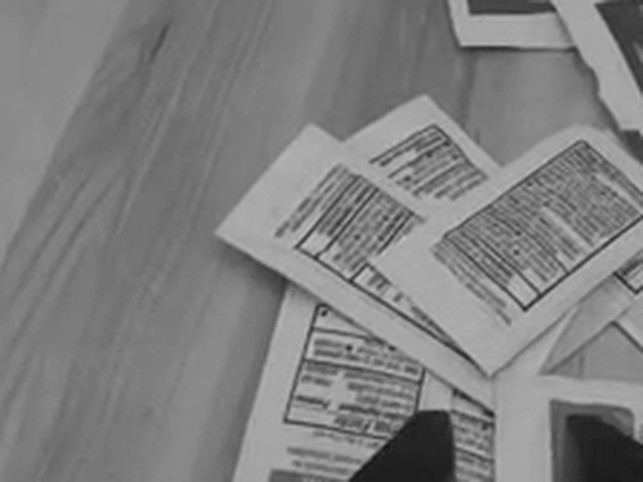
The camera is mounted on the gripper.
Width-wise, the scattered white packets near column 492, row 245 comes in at 0.030 m.
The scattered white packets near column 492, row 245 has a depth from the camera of 0.178 m.
